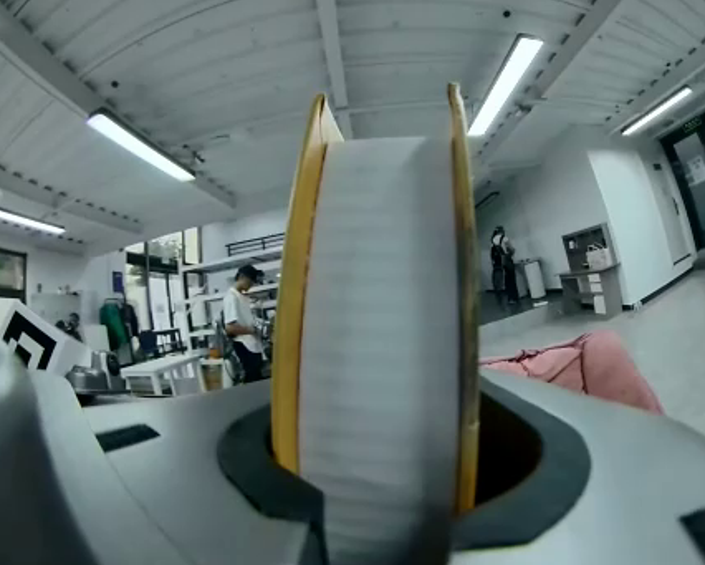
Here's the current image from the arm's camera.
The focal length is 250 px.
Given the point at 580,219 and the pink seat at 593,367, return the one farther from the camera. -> point at 580,219
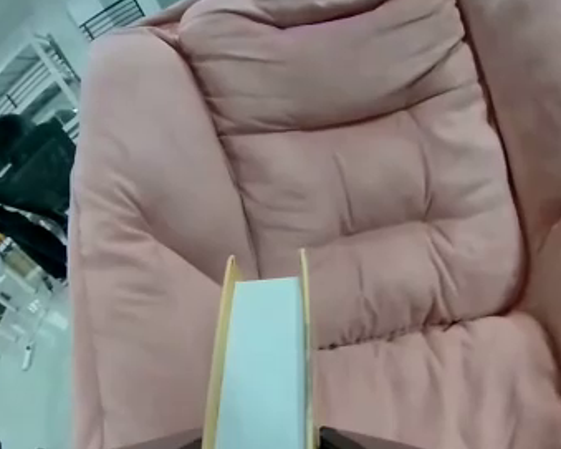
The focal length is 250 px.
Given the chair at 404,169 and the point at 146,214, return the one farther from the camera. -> chair at 404,169
